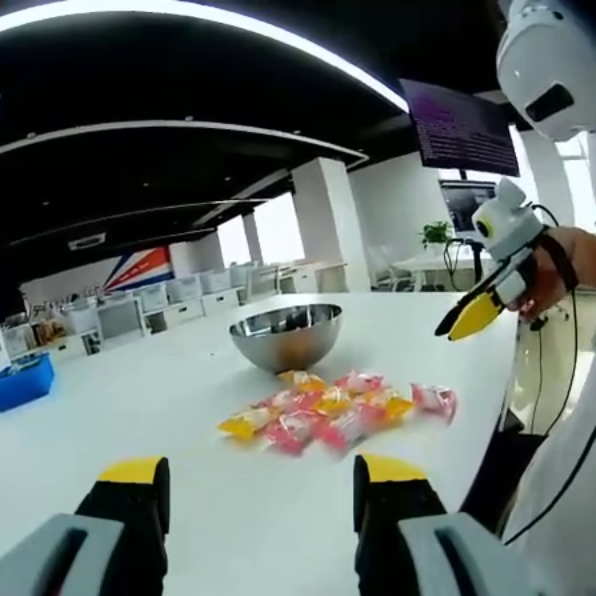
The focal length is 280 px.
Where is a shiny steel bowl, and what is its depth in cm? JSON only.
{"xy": [286, 339], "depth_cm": 39.8}
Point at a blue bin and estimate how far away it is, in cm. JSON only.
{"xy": [26, 380], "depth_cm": 55.4}
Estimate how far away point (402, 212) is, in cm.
421.4
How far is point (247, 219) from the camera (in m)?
5.48
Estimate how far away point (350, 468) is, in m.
0.22
